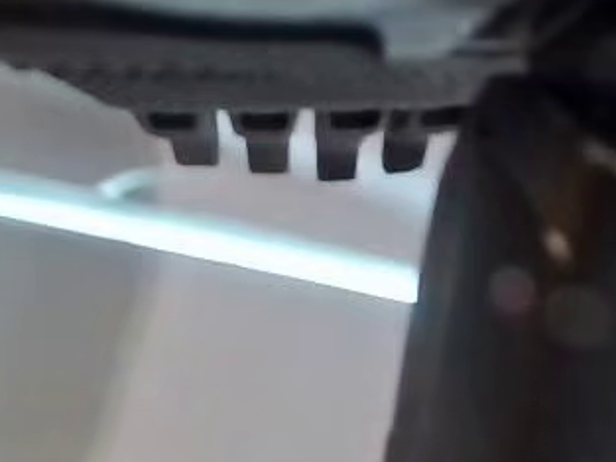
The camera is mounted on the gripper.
The depth of the surface at (x=605, y=278) is five centimetres.
The distance from the camera to the surface at (x=376, y=79) is seven centimetres.
The range from the camera to the surface at (x=561, y=28) is six centimetres.
Measured from the camera, the surface at (x=394, y=20) is six centimetres away.
Between the surface at (x=394, y=20) and the surface at (x=605, y=278), the distance is three centimetres.
The camera sees the surface at (x=469, y=337) at a depth of six centimetres.
